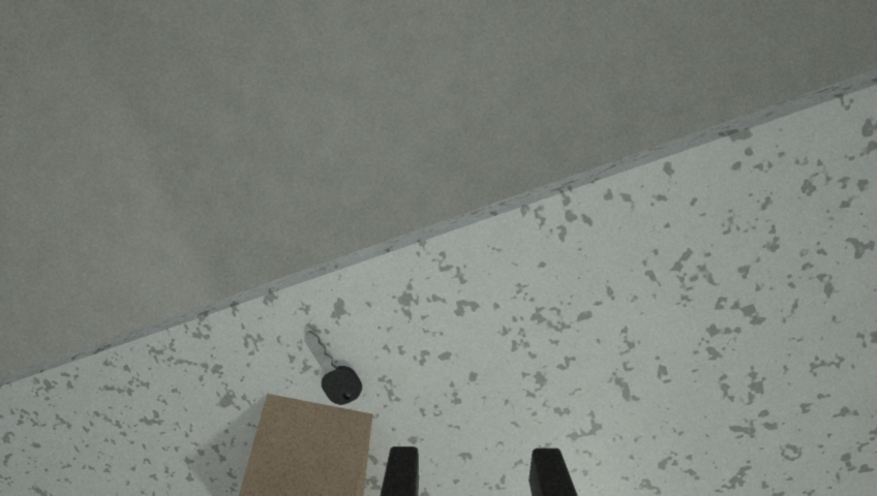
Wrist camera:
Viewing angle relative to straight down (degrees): 15
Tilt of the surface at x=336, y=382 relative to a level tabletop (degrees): 0
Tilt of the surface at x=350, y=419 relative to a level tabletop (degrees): 31
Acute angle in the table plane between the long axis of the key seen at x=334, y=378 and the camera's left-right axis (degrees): 61
